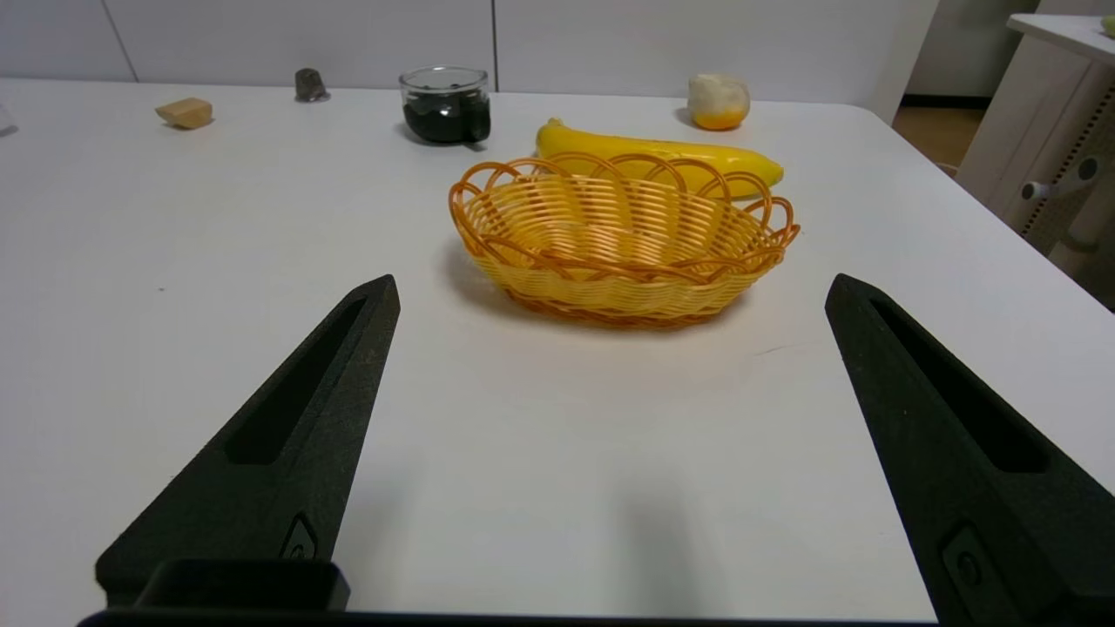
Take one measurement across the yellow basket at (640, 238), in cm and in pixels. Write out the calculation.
Physical span ≈ 16.6 cm
Edge pixels: (461, 236), (788, 244)
Span in the image = √((788 - 461)² + (244 - 236)²) = 327 px
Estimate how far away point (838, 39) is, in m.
0.562
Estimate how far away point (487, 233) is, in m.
0.320
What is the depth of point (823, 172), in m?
0.468
